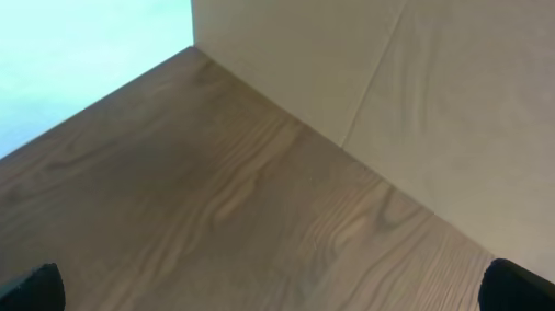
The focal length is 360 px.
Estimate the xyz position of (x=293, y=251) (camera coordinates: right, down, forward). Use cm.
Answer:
(2.5, 15.4, 56.8)

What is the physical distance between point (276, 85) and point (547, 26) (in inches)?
17.34

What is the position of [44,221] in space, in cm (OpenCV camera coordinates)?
(-36.5, 10.4, 54.6)

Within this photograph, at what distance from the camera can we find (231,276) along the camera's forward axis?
0.533 metres

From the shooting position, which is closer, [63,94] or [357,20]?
[357,20]

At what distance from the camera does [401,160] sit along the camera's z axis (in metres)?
0.616

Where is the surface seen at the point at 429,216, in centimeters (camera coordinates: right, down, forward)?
(27.3, 10.9, 63.7)

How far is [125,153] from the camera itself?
633 mm

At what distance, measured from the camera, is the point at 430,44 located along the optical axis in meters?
0.463

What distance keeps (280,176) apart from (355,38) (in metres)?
0.265

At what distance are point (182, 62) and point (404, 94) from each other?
483 millimetres

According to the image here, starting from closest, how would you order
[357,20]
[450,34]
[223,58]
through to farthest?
[450,34] < [357,20] < [223,58]

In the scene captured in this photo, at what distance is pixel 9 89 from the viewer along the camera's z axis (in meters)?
0.543

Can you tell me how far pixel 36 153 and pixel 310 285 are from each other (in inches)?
20.40

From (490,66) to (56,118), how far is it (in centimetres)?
69.5

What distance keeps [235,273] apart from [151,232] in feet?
0.484

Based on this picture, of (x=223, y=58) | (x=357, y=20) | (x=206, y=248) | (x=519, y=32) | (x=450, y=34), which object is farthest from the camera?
(x=223, y=58)

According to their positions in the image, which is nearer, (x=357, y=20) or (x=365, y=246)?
(x=357, y=20)

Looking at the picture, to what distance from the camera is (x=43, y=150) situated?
24.32 inches

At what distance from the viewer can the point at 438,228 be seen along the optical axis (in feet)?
2.050

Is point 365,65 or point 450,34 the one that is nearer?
point 450,34

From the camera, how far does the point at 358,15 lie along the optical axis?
0.505 m

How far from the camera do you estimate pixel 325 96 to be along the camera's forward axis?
64.5 cm
